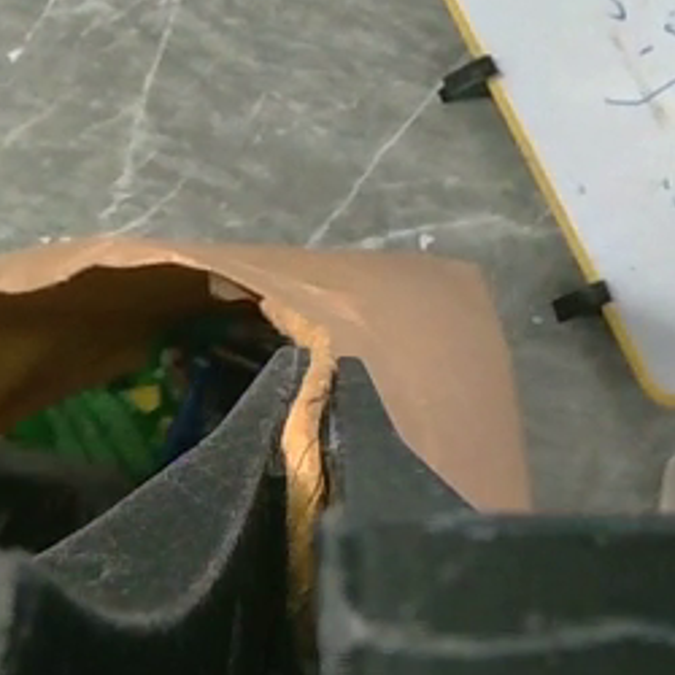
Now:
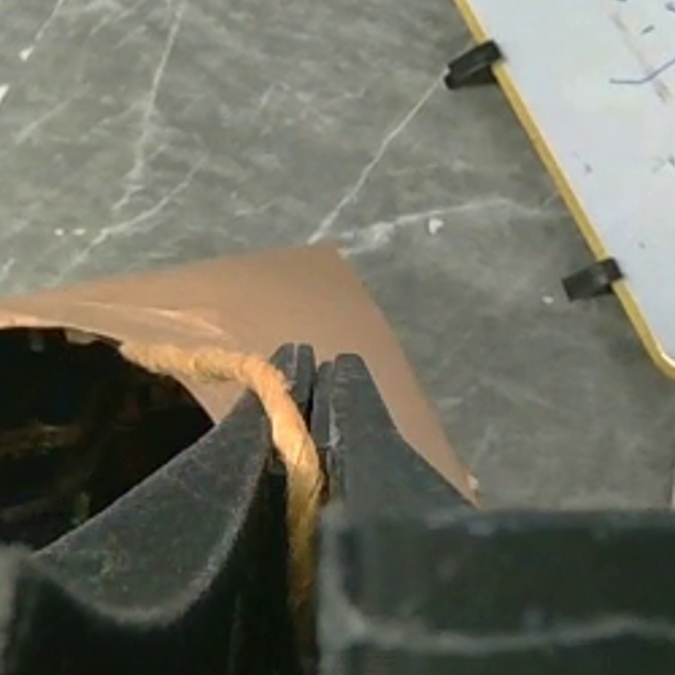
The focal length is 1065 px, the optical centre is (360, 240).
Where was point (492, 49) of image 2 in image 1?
[488, 65]
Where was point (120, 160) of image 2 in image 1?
[108, 167]
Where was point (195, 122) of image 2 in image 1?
[185, 130]
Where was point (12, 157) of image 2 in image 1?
out of view
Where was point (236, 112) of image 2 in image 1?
[227, 120]
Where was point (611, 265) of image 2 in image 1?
[601, 288]
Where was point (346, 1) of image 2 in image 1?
[342, 9]
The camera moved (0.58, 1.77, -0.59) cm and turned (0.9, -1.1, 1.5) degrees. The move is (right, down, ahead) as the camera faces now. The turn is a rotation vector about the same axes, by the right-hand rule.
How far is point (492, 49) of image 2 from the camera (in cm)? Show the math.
Same point in image 1: (488, 65)
Lens distortion: small
With the camera's turn undone = (488, 65) rotated by (-0.9, 1.1, -1.5) degrees = (504, 78)
Disparity in y = 78 - 49 = 29 px
Pixels from centre = 78 - 240 = -162 px
Depth = (focal length * move down - pixels from centre * move ahead) / disparity = (1065 * 1.77 - (-162) * (-0.59)) / 29 = (1885.05 - 95.58) / 29 = 1789.47 / 29 = 61.7 cm
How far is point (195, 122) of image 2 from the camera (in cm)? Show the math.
Same point in image 1: (185, 130)
Lens distortion: small
With the camera's turn undone = (185, 130) rotated by (-0.9, 1.1, -1.5) degrees = (204, 152)
Disparity in y = 152 - 122 = 30 px
Pixels from centre = 152 - 240 = -88 px
Depth = (focal length * move down - pixels from centre * move ahead) / disparity = (1065 * 1.77 - (-88) * (-0.59)) / 30 = (1885.05 - 51.92) / 30 = 1833.13 / 30 = 61.1 cm
